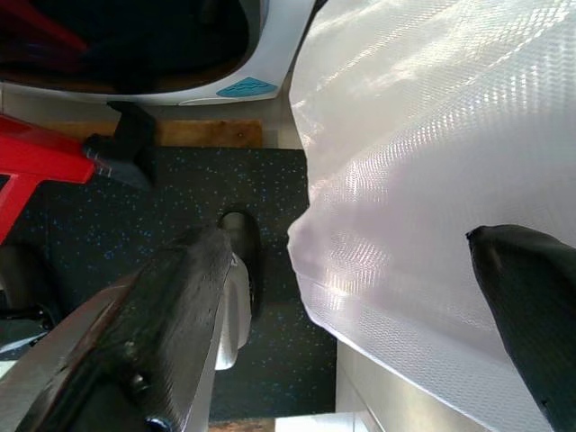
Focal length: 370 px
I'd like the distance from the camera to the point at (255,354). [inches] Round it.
25 inches
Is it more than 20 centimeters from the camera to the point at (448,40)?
no
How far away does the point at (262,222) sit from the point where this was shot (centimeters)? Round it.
63 centimeters
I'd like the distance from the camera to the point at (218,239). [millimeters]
89 millimeters
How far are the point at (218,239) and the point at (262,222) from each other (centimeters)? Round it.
54 centimeters
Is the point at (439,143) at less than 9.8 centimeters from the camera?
no
